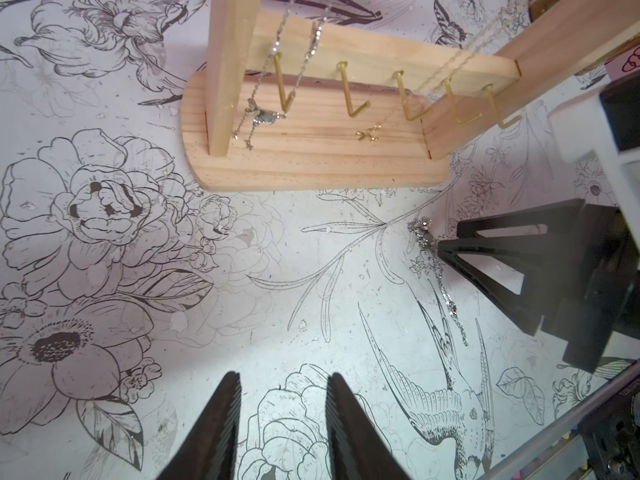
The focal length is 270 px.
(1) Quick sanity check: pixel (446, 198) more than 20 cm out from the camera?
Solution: yes
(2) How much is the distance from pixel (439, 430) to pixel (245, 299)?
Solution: 19.4 cm
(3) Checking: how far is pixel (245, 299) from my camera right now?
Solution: 19.1 cm
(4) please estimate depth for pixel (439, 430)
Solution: 24.2 cm
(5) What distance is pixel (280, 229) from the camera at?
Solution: 21.2 cm
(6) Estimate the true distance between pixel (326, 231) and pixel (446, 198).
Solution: 14.6 cm
